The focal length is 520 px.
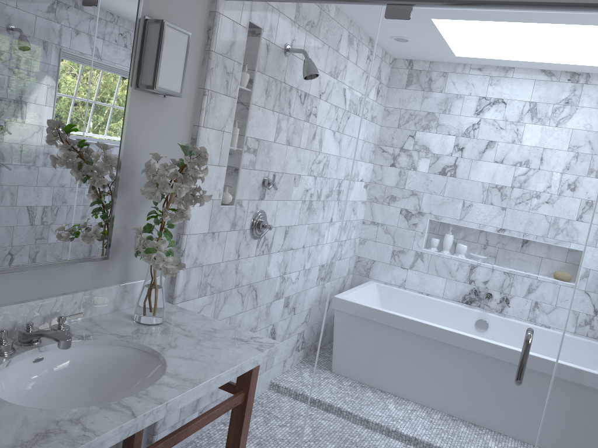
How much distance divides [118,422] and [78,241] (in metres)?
0.75

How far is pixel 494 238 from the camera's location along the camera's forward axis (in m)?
5.79

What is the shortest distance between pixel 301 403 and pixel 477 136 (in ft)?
12.4

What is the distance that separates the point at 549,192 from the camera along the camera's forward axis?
5.76m

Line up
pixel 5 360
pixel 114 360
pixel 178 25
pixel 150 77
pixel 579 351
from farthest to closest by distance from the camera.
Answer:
pixel 579 351 > pixel 178 25 > pixel 150 77 > pixel 114 360 > pixel 5 360

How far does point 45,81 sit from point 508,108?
5.82 metres

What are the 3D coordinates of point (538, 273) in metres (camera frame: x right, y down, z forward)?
(2.56, 0.53, 5.53)

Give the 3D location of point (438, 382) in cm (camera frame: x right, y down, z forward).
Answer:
(124, 141, 462)

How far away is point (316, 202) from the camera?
18.7ft

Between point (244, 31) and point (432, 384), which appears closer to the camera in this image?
point (432, 384)

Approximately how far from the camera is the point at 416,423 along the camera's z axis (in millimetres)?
4328

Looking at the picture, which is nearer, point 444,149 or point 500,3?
point 500,3

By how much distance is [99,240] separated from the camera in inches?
74.7

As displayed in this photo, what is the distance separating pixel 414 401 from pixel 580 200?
2921 millimetres

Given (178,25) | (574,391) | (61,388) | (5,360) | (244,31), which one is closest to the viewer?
(5,360)

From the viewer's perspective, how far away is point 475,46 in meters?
6.51

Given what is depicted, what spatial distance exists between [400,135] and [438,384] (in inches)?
127

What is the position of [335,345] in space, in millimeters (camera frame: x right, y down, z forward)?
(362, 1208, 5137)

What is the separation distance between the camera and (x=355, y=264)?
20.1ft

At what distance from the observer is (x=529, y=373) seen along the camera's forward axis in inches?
176

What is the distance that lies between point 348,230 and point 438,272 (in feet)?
3.67

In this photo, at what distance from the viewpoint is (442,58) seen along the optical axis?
21.9 feet

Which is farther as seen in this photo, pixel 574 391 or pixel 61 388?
pixel 574 391
